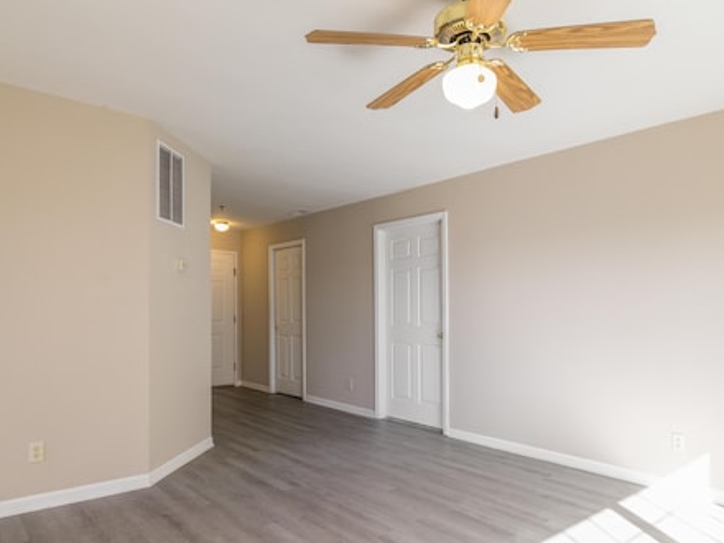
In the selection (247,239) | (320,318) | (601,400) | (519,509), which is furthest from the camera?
(247,239)

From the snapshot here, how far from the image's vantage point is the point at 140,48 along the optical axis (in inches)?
93.3

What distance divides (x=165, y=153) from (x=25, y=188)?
914mm

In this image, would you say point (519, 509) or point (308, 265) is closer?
point (519, 509)

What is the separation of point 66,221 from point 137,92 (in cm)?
92

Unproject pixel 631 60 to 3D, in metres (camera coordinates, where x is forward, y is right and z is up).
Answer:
(2.36, 1.36, 1.06)

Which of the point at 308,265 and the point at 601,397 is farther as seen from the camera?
the point at 308,265

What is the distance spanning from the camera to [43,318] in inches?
114

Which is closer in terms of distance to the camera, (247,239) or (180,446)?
(180,446)

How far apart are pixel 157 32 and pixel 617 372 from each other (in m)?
3.52

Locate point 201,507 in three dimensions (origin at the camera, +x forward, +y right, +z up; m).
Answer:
(2.82, -1.00, -1.48)

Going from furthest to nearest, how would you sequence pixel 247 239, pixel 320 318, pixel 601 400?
pixel 247 239 → pixel 320 318 → pixel 601 400

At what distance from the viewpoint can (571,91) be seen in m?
2.69

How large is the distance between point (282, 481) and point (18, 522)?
5.02 feet

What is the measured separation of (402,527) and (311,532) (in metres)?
0.51

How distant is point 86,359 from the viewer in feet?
9.81

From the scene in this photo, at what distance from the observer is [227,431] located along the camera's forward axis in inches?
180

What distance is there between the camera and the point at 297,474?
11.1 ft

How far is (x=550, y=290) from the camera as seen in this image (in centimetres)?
371

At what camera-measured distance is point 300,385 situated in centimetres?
630

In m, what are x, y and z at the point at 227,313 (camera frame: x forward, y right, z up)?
(7.30, -2.10, -0.68)

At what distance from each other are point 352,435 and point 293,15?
3613 mm

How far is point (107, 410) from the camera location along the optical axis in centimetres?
304
